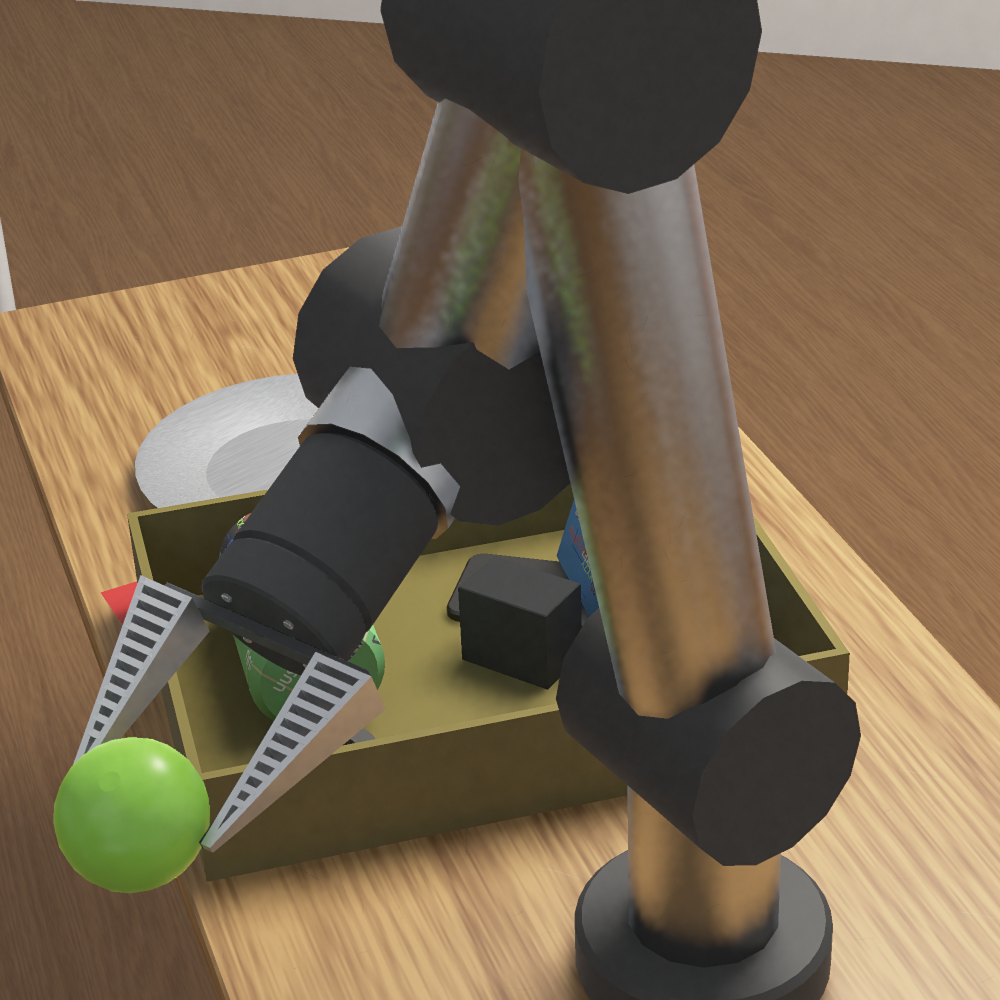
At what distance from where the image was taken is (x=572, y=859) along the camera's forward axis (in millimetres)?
1307

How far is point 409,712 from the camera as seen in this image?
1.43 meters

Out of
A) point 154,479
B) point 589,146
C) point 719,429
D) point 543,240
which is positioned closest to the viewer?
point 589,146

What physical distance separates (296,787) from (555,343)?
42.0 centimetres

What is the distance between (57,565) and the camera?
8.942ft

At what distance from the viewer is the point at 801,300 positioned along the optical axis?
3.25 metres

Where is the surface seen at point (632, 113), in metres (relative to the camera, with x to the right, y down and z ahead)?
(0.051, -0.150, 0.864)

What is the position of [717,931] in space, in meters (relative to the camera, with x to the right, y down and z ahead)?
(0.114, 0.226, 1.166)

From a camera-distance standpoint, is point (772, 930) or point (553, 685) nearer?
point (772, 930)

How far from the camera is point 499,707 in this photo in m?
1.43

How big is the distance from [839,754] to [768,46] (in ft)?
10.33

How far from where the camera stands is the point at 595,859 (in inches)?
51.42

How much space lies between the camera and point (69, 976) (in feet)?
6.95

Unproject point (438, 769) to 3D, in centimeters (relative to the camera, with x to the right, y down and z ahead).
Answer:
(-3.6, 15.8, 130.5)

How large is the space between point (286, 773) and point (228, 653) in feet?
1.80

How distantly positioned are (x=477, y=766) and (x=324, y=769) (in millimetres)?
93

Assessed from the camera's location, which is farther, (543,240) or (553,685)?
(553,685)

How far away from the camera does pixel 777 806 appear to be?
111.0 centimetres

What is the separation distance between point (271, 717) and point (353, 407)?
1.424ft

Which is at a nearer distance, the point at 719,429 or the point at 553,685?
the point at 719,429

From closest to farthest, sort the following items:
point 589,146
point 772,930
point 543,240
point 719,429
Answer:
point 589,146, point 543,240, point 719,429, point 772,930

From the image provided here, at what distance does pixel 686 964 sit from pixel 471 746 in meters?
0.20

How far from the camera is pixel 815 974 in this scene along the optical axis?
1.18 meters
